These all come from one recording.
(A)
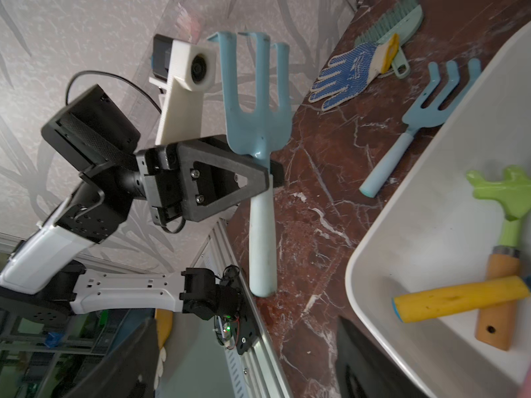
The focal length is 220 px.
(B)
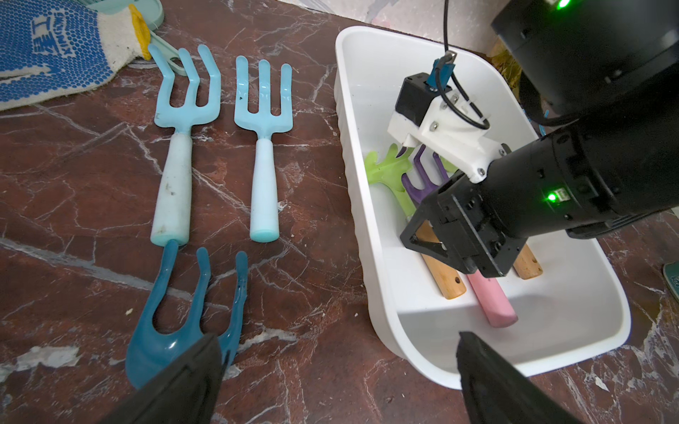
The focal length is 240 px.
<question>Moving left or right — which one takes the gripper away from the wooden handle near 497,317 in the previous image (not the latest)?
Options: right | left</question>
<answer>left</answer>
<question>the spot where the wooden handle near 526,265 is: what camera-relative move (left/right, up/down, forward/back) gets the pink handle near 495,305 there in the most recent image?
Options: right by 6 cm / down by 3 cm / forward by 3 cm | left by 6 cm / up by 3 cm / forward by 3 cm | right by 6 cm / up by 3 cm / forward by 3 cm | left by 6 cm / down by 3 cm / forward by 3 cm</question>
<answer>right by 6 cm / up by 3 cm / forward by 3 cm</answer>
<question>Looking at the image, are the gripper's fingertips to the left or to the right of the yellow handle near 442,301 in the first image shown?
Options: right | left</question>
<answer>left</answer>
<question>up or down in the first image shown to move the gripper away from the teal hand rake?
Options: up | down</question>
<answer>down</answer>
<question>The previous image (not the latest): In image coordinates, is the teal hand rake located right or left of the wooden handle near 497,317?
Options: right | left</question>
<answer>left</answer>
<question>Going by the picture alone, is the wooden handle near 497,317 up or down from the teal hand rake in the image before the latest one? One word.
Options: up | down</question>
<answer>down</answer>
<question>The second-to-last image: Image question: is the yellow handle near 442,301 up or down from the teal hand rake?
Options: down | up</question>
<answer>down</answer>
